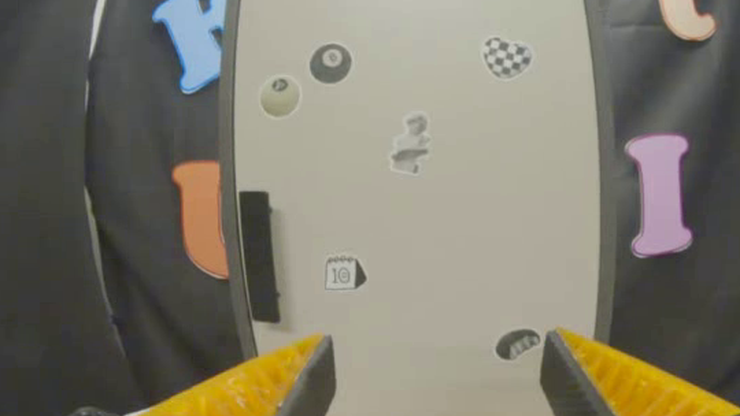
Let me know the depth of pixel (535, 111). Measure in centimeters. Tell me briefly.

It's roughly 38.4 cm from the lens.

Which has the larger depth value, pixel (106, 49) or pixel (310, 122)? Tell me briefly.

Pixel (106, 49) is the more distant one.

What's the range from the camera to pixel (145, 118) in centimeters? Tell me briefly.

Maybe 107.3 cm.

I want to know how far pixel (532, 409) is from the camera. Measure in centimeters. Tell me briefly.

It's 41.9 cm away.

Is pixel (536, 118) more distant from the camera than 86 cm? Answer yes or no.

No

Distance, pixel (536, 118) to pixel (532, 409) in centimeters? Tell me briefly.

roughly 36.1 cm

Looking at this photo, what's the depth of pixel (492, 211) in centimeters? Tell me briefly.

Maybe 40.4 cm.

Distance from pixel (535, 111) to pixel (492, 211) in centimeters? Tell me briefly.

11.6 cm

